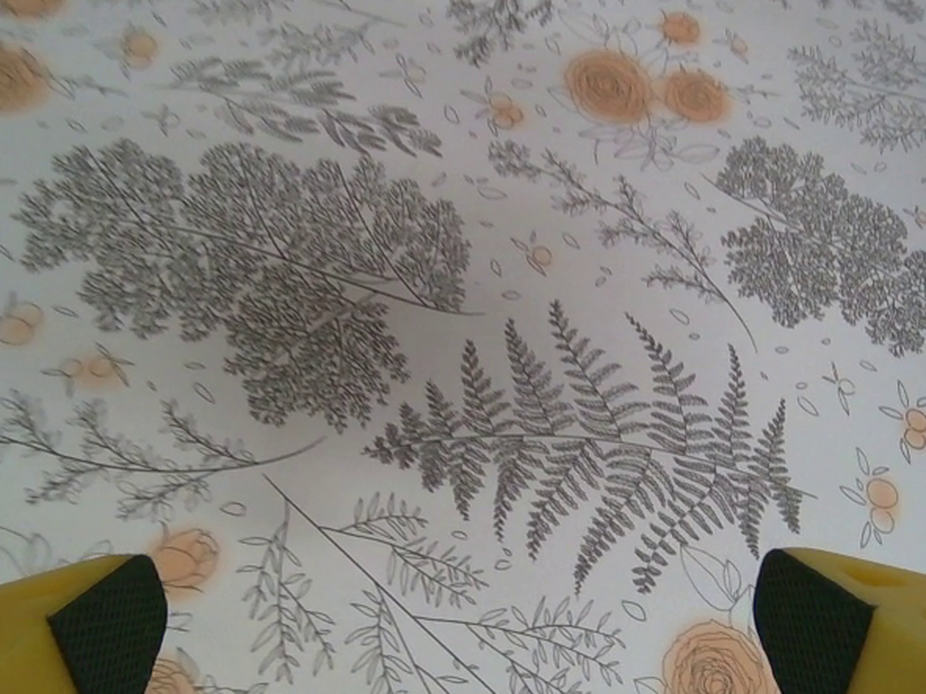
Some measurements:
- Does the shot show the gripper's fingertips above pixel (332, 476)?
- No.
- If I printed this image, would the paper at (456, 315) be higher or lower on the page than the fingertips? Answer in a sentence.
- In the image, the paper at (456, 315) appears higher than the fingertips.
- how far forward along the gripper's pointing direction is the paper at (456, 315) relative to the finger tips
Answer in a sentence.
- The paper is 13.8 cm ahead.
